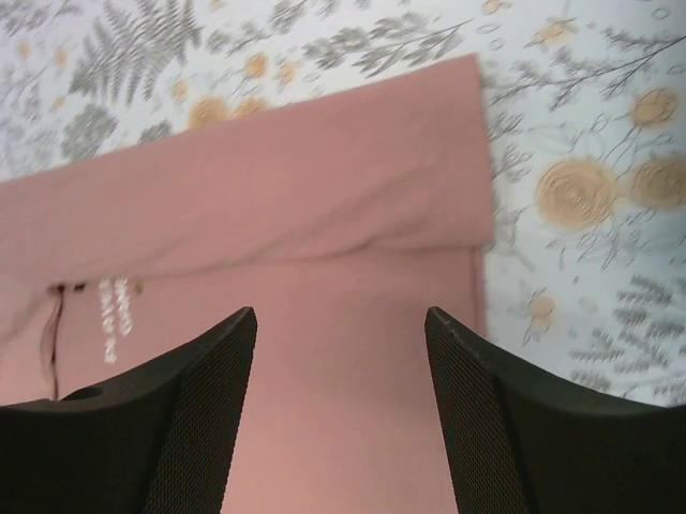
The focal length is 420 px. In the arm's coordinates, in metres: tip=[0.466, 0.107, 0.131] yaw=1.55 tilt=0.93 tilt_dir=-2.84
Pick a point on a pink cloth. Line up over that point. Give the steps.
Pink cloth: pixel (332, 213)
Where the gripper would land: (421, 291)
Gap right in the image: about -0.059 m
Gap up in the image: about 0.051 m
Image right, in the arm's axes = (cos(yaw), sin(yaw)) = (cos(1.55), sin(1.55)) = (0.021, 1.000)
Image up, in the arm's axes = (-sin(yaw), cos(yaw)) = (-1.000, 0.021)
Move = gap right * image right + gap up * image up = -0.059 * (0.021, 1.000) + 0.051 * (-1.000, 0.021) = (-0.052, -0.058) m
New position = tip + move = (0.466, 0.107) + (-0.052, -0.058) = (0.414, 0.049) m
Length of the move = sqrt((-0.052)^2 + (-0.058)^2) = 0.078 m
Lined up before moving (within 0.02 m)? 0.078 >= 0.02, so no
